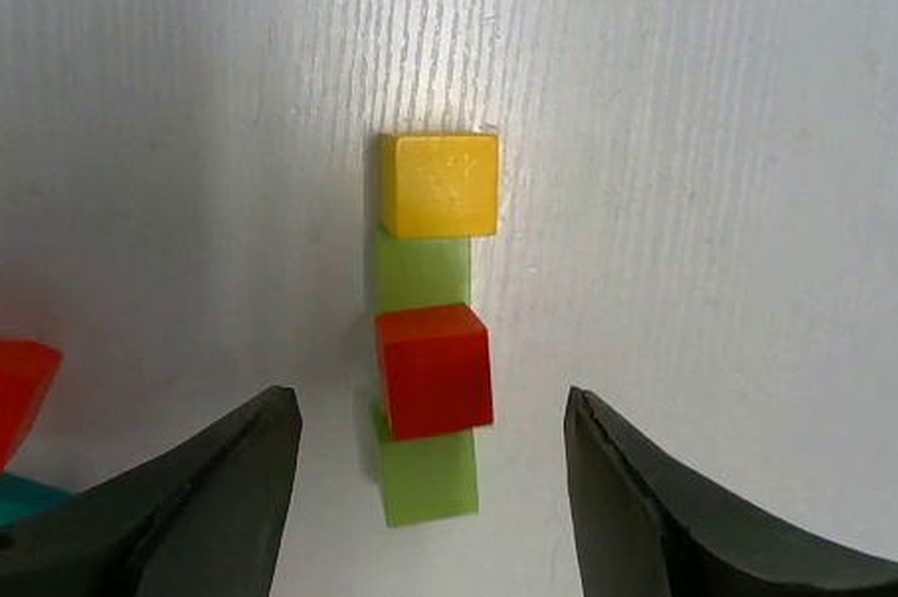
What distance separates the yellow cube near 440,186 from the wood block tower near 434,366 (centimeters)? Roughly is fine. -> 4 cm.
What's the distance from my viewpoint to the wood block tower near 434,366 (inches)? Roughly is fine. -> 7 in.
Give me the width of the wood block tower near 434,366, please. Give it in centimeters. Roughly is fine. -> 3 cm.
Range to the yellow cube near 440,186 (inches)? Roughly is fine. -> 7 in.
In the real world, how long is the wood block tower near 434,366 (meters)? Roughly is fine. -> 0.10 m.
